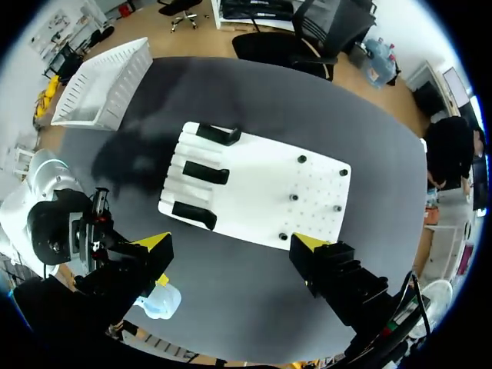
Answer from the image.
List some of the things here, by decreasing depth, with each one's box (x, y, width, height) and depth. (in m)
- white plastic board: [158, 122, 193, 128]; 0.236 m
- black handle: [196, 124, 45, 22]; 0.230 m
- black handle: [182, 161, 48, 23]; 0.221 m
- black handle: [171, 201, 46, 30]; 0.207 m

